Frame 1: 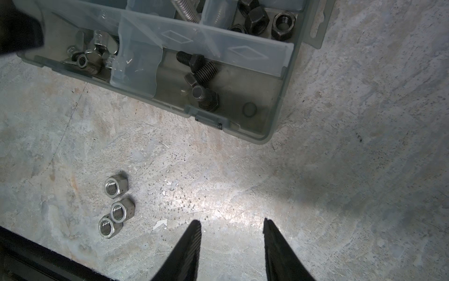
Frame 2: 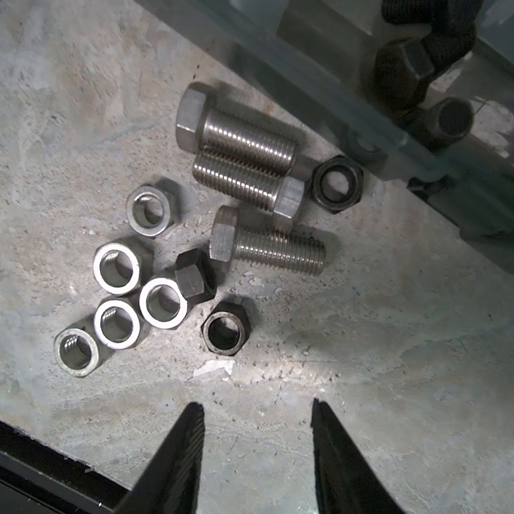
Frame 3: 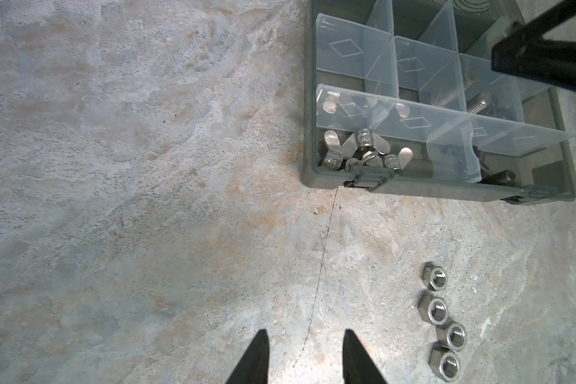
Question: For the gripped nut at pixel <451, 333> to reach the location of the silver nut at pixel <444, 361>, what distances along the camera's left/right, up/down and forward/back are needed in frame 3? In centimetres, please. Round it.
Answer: Left by 1 centimeter; down by 2 centimeters; back by 1 centimeter

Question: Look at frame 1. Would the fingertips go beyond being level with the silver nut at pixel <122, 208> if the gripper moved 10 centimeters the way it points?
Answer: Yep

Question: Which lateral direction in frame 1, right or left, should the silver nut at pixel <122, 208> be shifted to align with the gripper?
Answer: Right

